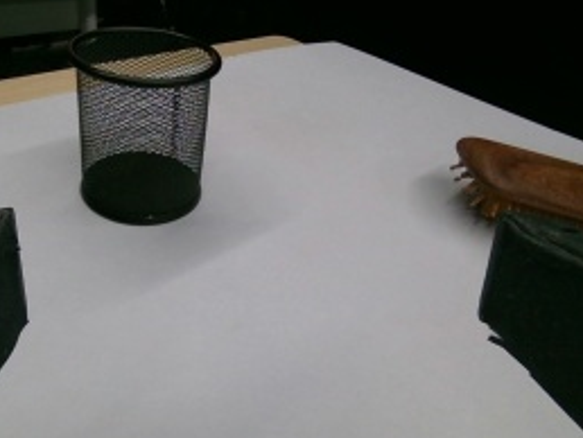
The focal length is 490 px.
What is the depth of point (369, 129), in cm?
47.0
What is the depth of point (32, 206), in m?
0.318
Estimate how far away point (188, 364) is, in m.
0.237
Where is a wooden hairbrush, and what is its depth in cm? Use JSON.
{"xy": [523, 179], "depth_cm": 34.3}
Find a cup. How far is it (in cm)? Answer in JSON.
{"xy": [129, 77], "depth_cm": 25.3}
